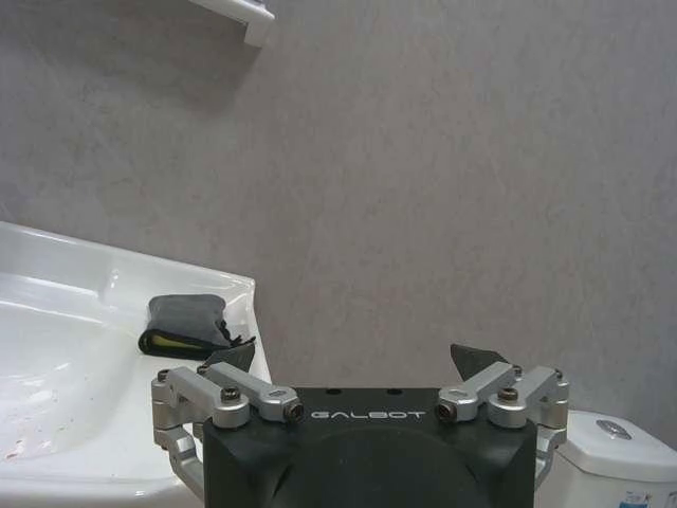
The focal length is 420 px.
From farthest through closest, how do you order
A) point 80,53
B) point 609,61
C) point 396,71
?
1. point 609,61
2. point 396,71
3. point 80,53

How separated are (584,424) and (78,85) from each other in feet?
3.723

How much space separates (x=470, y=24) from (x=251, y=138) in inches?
17.35

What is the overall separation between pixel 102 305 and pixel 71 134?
25.3cm

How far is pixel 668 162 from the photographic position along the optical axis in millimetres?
905

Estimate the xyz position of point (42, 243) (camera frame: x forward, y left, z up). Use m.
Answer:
(0.591, 0.422, 0.018)

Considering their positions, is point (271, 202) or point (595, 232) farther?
point (595, 232)

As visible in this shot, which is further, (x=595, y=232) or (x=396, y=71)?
(x=595, y=232)

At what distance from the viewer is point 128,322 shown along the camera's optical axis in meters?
0.561

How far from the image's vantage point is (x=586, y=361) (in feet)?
3.108

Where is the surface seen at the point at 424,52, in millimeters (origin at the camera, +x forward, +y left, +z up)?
(708, -162, 356)

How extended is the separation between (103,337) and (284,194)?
1.128 feet

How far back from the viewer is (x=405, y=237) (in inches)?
30.20

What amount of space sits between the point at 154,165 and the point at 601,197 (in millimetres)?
888

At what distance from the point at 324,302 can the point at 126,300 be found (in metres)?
0.327

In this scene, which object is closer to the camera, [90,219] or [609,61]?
[90,219]

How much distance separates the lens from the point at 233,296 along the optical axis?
0.659 m

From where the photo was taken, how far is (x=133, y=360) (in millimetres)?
468

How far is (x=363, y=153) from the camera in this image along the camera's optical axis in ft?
2.345

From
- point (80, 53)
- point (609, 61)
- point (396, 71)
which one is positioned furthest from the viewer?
point (609, 61)

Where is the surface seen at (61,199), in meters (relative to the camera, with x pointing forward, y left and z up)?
(0.607, 0.404, 0.085)

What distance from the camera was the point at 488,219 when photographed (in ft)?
2.642

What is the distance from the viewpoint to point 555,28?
76.6 centimetres
